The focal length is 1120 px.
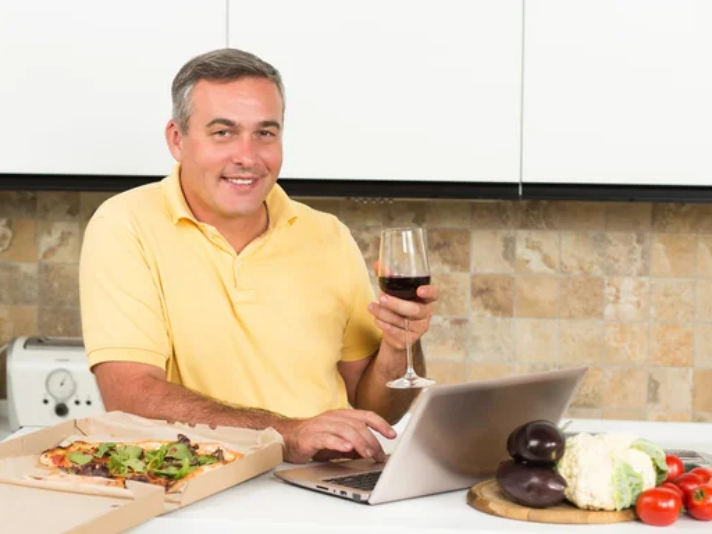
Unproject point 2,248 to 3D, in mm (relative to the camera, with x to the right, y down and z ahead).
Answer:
(-957, -51, 3004)

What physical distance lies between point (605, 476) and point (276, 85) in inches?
38.4

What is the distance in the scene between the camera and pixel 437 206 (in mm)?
2952

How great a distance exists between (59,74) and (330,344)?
3.68 feet

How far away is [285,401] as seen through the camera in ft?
6.44

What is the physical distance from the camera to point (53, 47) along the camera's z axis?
8.78 feet

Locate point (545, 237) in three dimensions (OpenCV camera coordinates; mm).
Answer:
(496, -78, 2935)

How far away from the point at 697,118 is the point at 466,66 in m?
0.55

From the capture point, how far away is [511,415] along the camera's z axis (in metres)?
1.46

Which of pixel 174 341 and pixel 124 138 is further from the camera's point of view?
pixel 124 138

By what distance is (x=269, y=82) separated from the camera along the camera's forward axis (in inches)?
76.7

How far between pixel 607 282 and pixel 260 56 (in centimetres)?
107

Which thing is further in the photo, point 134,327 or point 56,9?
point 56,9

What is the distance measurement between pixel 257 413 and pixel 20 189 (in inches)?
52.3

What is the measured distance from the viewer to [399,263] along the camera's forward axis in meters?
1.54

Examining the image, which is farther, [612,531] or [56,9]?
[56,9]

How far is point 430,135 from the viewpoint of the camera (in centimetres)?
266

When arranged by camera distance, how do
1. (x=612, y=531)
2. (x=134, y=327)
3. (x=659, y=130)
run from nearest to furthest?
(x=612, y=531) → (x=134, y=327) → (x=659, y=130)

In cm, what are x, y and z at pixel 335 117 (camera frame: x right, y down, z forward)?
(-5, -36, 266)

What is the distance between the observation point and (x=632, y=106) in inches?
104

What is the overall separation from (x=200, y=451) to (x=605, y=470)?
509 mm

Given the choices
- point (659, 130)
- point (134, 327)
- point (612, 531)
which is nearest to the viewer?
point (612, 531)

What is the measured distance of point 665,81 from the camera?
2.62m
